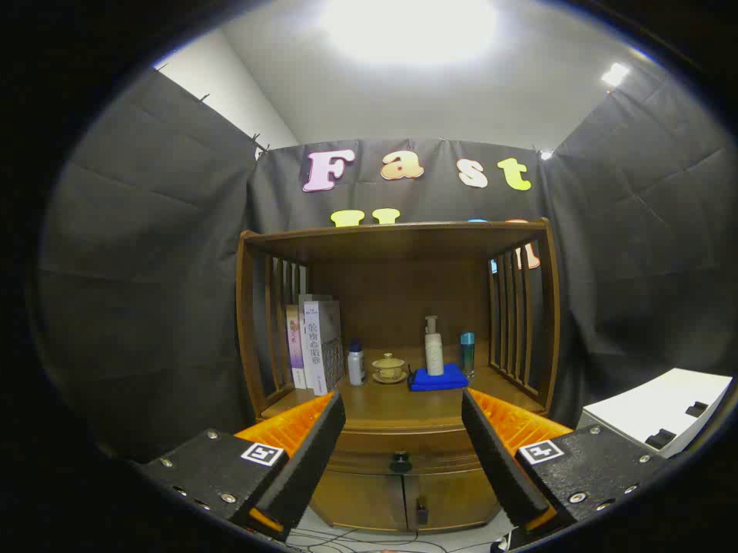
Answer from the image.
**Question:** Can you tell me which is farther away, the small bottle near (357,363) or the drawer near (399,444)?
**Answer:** the small bottle

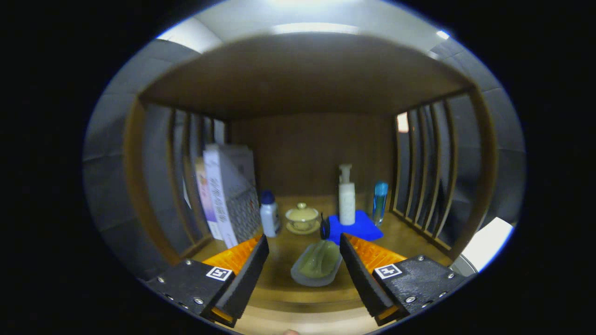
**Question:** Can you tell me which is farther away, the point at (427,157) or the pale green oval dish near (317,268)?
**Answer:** the point at (427,157)

